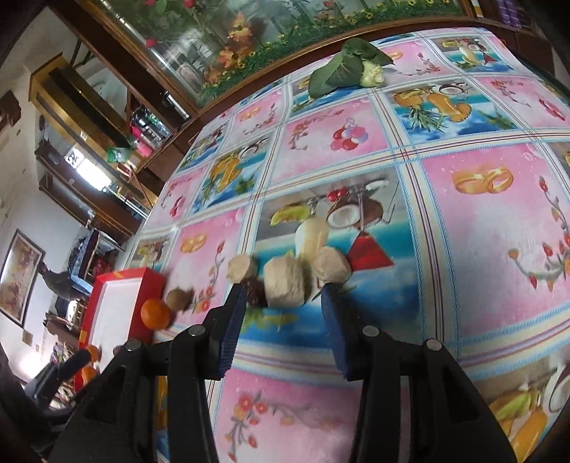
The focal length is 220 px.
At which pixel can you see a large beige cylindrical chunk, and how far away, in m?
(285, 281), 0.123 m

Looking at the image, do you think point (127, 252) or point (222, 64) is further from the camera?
point (127, 252)

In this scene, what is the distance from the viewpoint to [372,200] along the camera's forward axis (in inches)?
5.65

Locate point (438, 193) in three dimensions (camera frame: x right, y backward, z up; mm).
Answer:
(100, -116, 25)

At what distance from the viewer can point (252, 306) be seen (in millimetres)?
150

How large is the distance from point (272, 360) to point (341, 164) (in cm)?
16.1

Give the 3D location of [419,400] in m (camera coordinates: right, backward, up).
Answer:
(0.044, -0.045, -0.054)

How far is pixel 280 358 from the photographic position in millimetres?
116

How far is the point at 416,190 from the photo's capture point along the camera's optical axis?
5.03 inches

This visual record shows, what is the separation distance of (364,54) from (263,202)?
0.787 ft

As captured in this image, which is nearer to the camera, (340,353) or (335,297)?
(340,353)

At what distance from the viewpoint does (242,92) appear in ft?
3.37

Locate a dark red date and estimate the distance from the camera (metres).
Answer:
[255, 290], 0.148 metres

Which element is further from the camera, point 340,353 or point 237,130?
point 237,130

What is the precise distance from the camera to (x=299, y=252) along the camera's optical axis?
0.15 m

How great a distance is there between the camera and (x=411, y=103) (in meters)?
0.18

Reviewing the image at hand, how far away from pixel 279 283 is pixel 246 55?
1.27 meters

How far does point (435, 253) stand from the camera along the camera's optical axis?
101 mm

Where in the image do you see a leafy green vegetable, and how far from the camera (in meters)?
(347, 67), 0.227 meters

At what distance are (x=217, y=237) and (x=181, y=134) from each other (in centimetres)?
133.0
